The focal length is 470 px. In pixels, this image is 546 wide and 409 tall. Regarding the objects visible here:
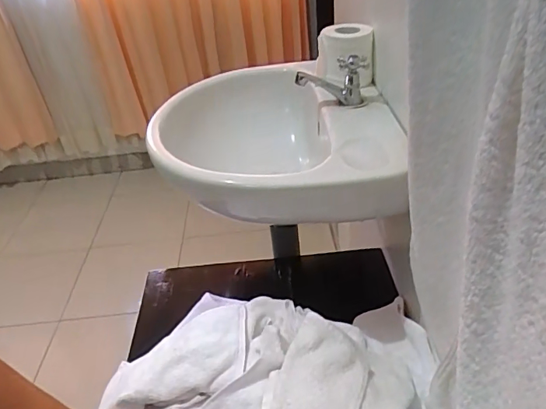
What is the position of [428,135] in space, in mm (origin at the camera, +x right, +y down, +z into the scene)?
(152, -67, 455)

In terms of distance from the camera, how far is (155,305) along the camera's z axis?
3.038 feet

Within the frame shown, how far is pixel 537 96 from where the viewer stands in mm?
263

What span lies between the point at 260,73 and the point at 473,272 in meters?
0.694

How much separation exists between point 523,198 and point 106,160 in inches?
88.82

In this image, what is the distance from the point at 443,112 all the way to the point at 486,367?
8.84 inches

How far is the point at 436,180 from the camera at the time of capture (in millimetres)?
465

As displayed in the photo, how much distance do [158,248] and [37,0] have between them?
46.07 inches

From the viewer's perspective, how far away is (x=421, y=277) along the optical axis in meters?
0.534

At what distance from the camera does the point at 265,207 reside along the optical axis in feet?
2.209

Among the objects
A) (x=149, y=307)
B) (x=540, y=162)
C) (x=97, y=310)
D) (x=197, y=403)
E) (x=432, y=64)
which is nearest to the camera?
(x=540, y=162)

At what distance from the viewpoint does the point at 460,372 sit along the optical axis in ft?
1.304

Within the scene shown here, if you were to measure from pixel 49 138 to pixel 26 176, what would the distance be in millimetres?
322

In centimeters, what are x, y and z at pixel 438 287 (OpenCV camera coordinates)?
(17.7, 8.8, 49.9)

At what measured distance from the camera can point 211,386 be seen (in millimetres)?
628

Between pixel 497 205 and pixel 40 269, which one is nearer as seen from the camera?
pixel 497 205

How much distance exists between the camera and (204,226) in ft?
5.985

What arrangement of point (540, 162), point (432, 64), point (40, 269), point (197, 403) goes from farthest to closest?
point (40, 269)
point (197, 403)
point (432, 64)
point (540, 162)

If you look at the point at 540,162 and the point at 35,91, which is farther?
the point at 35,91

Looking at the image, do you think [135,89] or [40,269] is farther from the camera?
[135,89]

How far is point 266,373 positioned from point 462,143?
36.8 centimetres

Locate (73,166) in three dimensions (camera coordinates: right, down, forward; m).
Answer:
(-1.005, -0.190, 2.351)

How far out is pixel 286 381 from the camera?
57.7 cm
